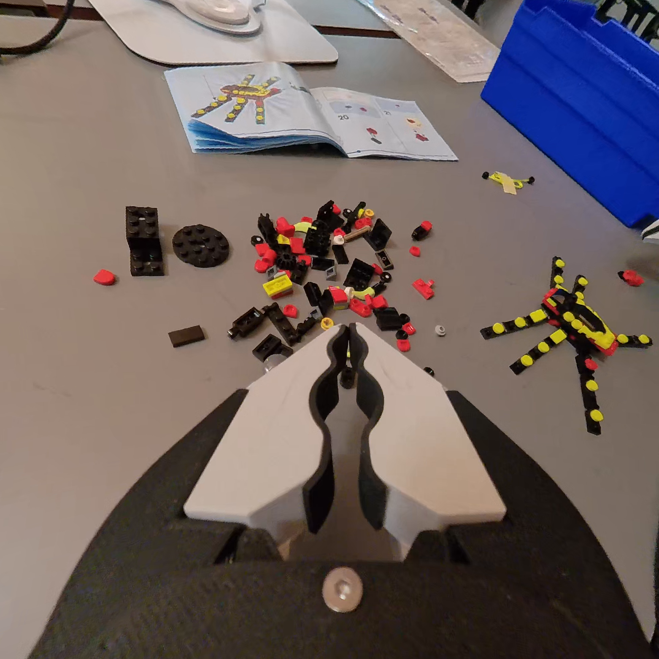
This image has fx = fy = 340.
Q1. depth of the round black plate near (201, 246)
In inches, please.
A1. 8.6

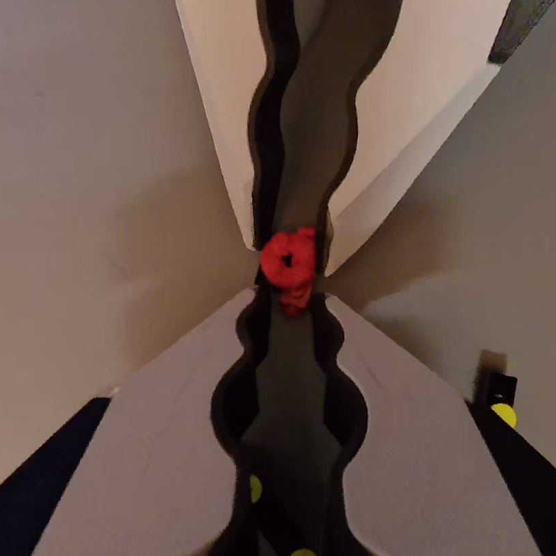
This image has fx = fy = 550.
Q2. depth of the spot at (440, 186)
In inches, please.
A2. 6.5

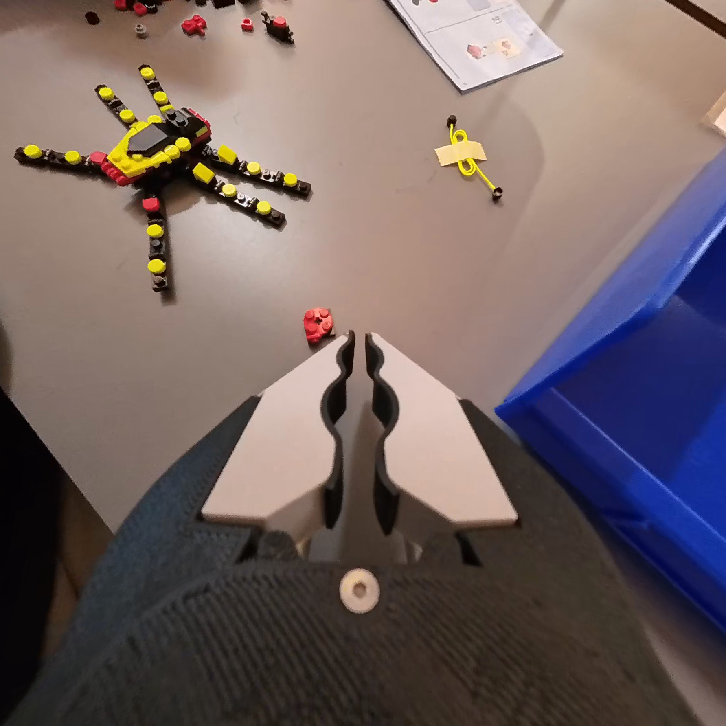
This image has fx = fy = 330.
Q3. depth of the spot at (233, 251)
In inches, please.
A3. 7.7

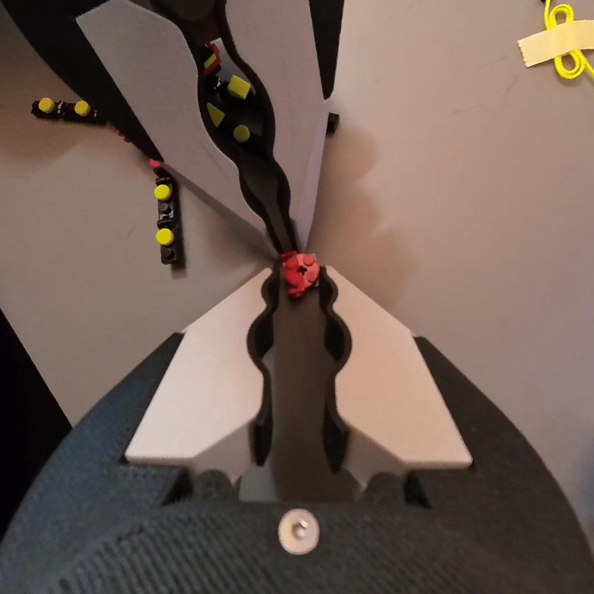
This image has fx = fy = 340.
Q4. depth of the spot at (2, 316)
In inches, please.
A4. 7.3

